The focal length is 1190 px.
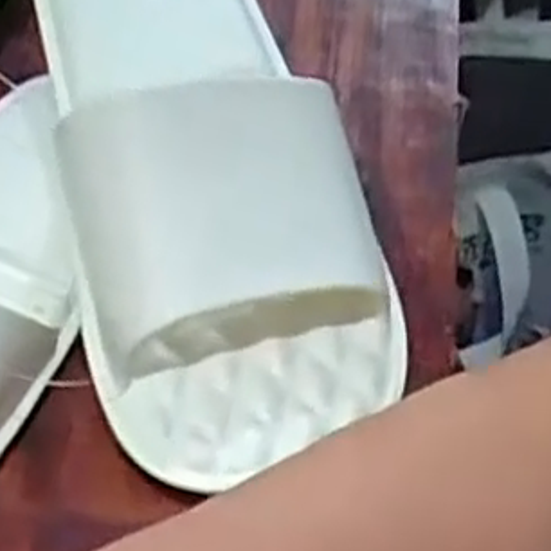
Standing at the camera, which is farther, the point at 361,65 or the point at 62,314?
the point at 361,65

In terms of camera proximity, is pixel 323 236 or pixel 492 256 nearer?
pixel 323 236

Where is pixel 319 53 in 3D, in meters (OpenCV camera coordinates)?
(0.018, -0.090, 0.485)

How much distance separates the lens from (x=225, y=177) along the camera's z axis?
39.0 cm

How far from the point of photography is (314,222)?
402 mm

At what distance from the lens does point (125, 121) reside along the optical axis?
1.232 feet

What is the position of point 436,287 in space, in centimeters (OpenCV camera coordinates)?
(5.7, 0.4, 41.9)

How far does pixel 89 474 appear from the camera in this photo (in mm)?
372

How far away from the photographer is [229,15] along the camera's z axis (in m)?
0.460

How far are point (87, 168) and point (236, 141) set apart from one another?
0.159ft

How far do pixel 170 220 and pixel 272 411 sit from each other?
0.074 metres

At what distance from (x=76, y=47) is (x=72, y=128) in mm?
82

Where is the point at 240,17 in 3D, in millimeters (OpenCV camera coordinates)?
(-13, -99, 459)

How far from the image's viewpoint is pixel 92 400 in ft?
1.244

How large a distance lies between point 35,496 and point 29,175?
0.118 m

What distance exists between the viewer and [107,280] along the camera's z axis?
399 mm

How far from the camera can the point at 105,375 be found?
0.373 m

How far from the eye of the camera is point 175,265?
40.3cm

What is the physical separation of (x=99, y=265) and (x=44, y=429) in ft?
0.187

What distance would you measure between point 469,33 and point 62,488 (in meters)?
0.657

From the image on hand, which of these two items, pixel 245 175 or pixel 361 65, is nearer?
pixel 245 175

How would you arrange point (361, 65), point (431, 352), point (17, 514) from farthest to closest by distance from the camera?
point (361, 65)
point (431, 352)
point (17, 514)

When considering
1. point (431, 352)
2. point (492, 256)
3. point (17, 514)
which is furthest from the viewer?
point (492, 256)
